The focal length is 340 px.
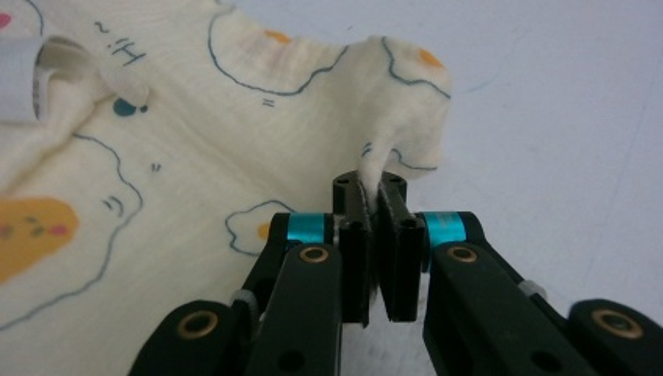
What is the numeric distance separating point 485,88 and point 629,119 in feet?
0.246

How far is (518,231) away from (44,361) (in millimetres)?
164

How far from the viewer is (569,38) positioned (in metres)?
0.197

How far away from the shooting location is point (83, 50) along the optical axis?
0.460 ft

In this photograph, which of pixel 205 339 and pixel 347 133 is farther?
pixel 347 133

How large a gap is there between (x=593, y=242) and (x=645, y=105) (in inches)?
3.78

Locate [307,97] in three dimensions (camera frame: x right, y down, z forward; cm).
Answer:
(-1.0, -3.7, 14.2)

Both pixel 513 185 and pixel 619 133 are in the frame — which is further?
pixel 619 133

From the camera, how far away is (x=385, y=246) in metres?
0.084

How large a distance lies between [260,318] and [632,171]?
0.179 meters

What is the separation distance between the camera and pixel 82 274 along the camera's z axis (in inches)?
4.29

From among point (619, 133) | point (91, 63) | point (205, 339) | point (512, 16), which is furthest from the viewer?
point (512, 16)

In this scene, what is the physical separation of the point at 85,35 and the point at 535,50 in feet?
0.743

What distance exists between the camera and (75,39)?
5.69 inches

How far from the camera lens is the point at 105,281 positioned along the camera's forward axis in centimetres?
10.9

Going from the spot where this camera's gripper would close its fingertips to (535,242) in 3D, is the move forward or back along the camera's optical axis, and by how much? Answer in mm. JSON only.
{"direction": "forward", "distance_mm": 20}

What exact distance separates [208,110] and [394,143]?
69 mm

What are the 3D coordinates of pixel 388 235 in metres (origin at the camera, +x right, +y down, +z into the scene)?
(0.014, 0.011, 0.081)

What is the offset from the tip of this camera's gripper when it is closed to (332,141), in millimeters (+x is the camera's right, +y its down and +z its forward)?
(-8, -24, 15)

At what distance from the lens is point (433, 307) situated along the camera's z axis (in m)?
0.070

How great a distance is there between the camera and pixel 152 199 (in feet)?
0.403

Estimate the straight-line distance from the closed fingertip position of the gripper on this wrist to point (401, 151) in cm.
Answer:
2.7

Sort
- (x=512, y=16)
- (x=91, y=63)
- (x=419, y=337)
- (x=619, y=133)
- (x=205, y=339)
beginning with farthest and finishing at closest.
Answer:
(x=512, y=16)
(x=619, y=133)
(x=91, y=63)
(x=419, y=337)
(x=205, y=339)

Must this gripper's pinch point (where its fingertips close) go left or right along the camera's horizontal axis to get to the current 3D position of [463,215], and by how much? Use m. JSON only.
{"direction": "right", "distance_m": 0.023}

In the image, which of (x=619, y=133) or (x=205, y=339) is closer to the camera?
(x=205, y=339)

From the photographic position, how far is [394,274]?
78 mm

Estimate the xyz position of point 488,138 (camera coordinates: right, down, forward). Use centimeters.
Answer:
(7.2, -2.2, 15.5)
